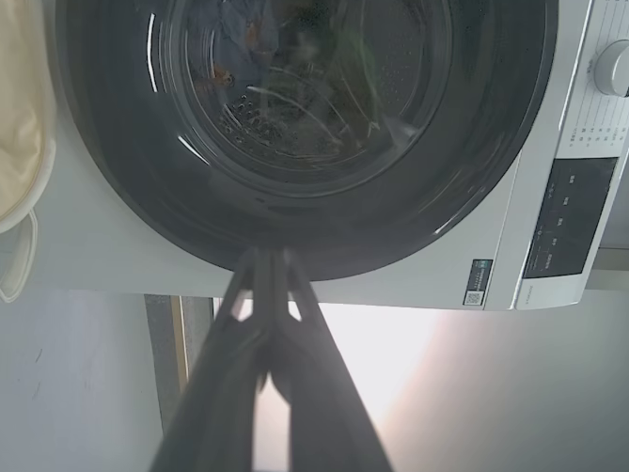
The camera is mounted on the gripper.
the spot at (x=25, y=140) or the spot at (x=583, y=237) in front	the spot at (x=25, y=140)
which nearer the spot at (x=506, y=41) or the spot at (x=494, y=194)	the spot at (x=506, y=41)
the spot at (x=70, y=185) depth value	539 millimetres
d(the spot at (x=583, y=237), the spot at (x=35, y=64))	645 millimetres
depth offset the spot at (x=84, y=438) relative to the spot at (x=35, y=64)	635 millimetres
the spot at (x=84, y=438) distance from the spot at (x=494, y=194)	1081 millimetres
